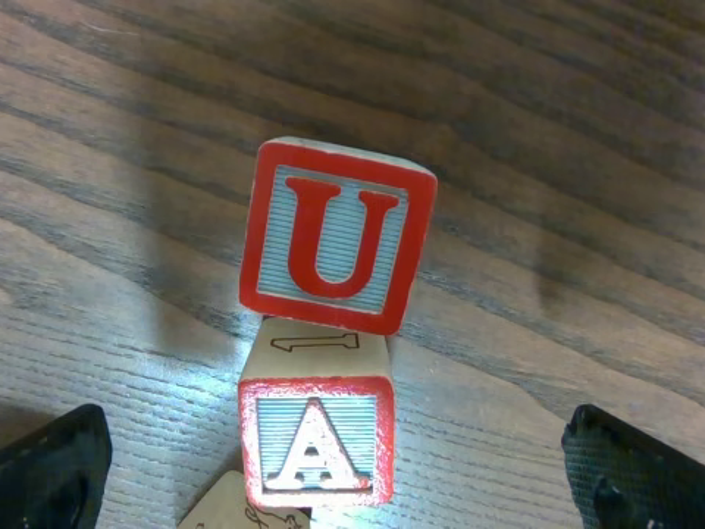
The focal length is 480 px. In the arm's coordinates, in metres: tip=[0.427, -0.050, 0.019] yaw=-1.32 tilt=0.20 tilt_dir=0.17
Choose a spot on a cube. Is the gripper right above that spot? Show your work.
Cube: at (316, 443)
Where the gripper would land: (328, 433)
Gap right in the picture ≈ -0.002 m
Gap up in the picture ≈ 0.000 m
Picture right, in the arm's axes = (cos(yaw), sin(yaw)) = (cos(-1.32), sin(-1.32)) = (0.248, -0.969)
Picture up, in the arm's axes = (-sin(yaw), cos(yaw)) = (0.969, 0.248)
Move = gap right × picture right + gap up × picture up = -0.002 × (0.248, -0.969) + 0.000 × (0.969, 0.248) = (0.000, 0.002) m
Goal = tip + move = (0.427, -0.050) + (0.000, 0.002) = (0.427, -0.048) m
Length of the move = √(0.000² + 0.002²) = 0.002 m
Lined up (within 0.02 m)? 0.002 < 0.02, so yes
